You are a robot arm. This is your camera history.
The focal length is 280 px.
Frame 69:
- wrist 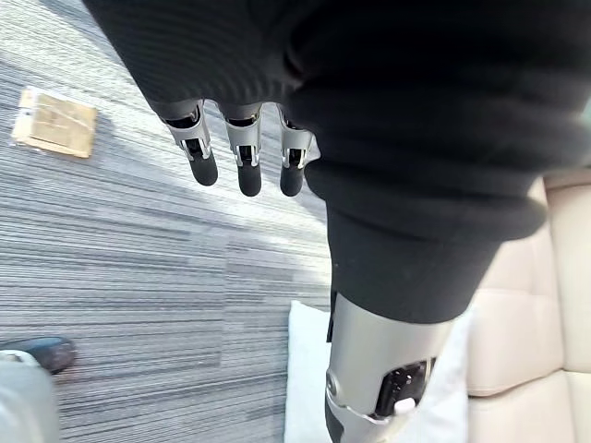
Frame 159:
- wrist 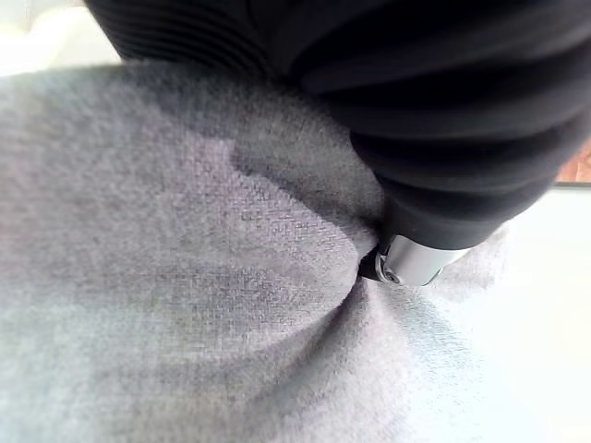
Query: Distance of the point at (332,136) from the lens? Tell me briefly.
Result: About 7.9 centimetres.
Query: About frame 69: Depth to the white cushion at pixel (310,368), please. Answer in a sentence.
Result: The white cushion at pixel (310,368) sits about 65.8 centimetres away.
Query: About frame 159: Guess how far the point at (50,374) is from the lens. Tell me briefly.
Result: Close to 8.9 centimetres.
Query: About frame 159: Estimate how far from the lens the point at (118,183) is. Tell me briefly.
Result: Estimated at 7.4 centimetres.
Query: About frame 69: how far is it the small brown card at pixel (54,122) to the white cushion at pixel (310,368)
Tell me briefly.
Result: ~70.3 centimetres
